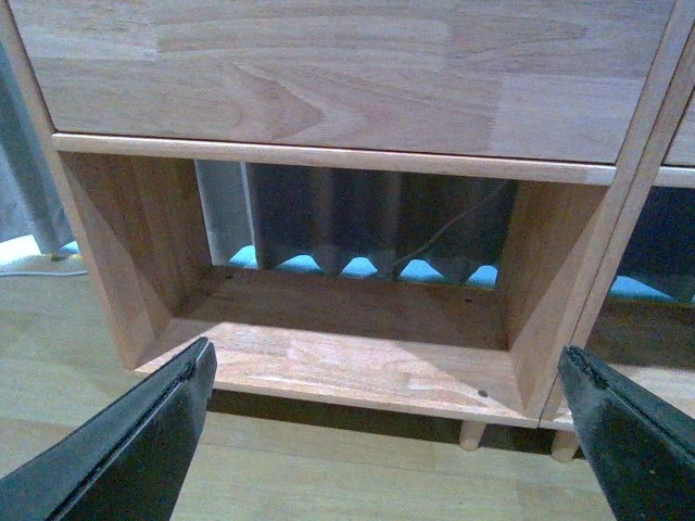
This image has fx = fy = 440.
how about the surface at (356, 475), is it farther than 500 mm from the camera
yes

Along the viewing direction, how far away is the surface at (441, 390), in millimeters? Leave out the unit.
591

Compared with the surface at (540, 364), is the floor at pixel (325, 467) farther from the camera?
yes

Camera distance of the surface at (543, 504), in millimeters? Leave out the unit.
604

